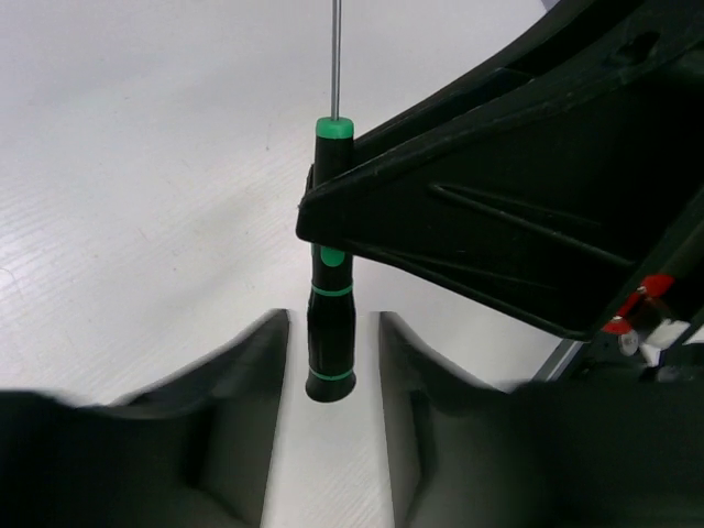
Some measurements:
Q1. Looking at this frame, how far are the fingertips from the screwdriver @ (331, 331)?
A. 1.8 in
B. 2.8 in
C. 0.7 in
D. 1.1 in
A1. C

